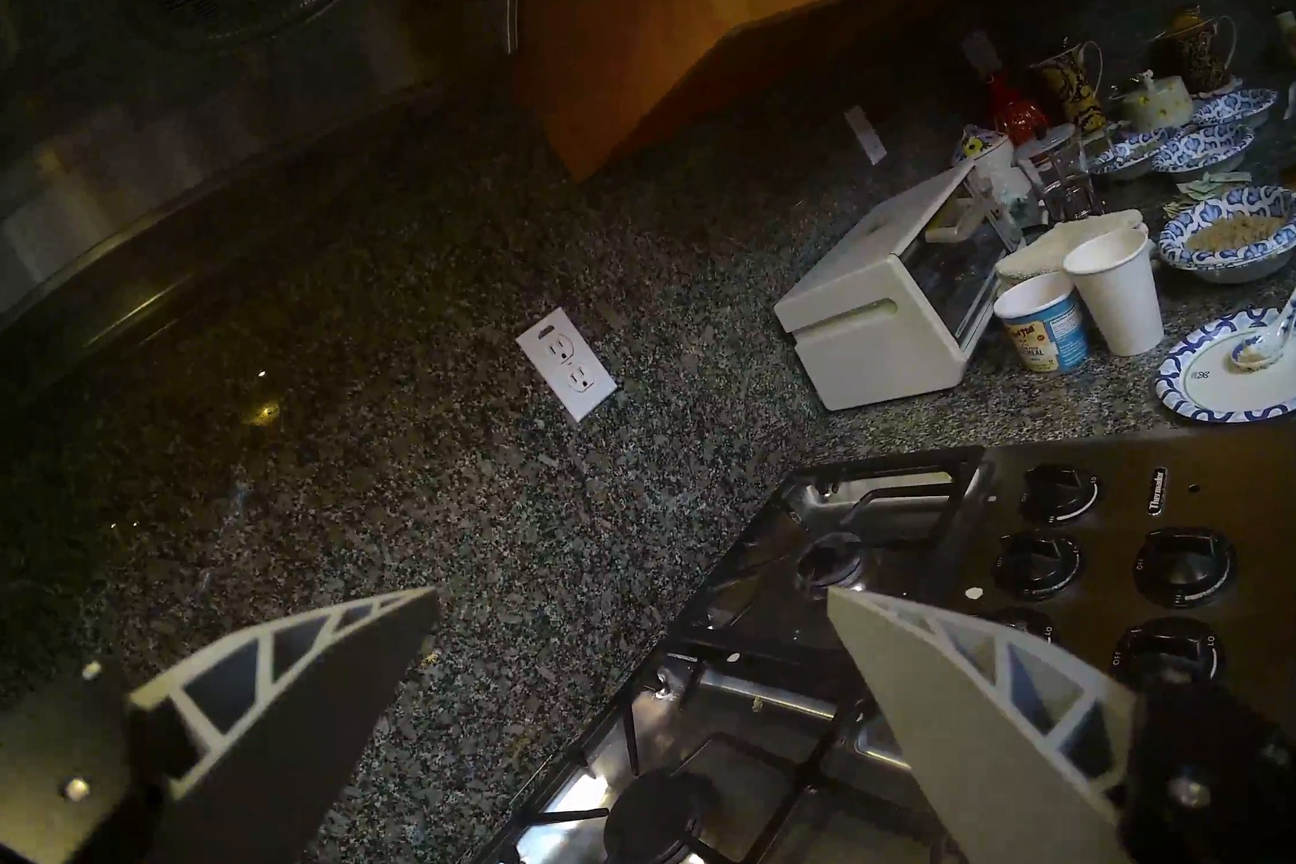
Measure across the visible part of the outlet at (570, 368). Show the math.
Real span ≈ 11.1 cm
Edges: (537, 323), (597, 404)
Span in pixels = √((597 - 537)² + (404 - 323)²) = 101 px
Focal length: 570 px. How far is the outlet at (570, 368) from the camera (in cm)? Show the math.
Depth = focal length × real span / span in pixels = 570 × 11.1 / 101 = 62.6 cm
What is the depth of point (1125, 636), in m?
0.283
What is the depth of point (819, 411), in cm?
84.1
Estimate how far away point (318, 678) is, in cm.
7.4
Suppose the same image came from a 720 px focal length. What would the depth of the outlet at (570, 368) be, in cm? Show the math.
Depth = focal length × real span / span in pixels = 720 × 11.1 / 101 = 79.1 cm
